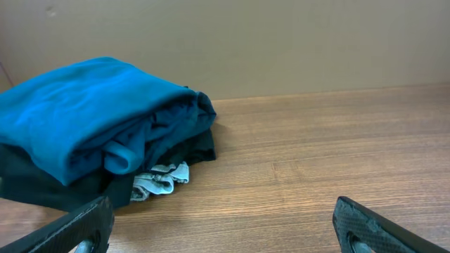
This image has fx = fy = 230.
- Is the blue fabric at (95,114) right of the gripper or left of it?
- Should be left.
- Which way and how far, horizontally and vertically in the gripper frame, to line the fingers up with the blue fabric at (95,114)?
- It's 142mm to the left and 26mm down.
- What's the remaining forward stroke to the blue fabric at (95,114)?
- Approximately 158mm.
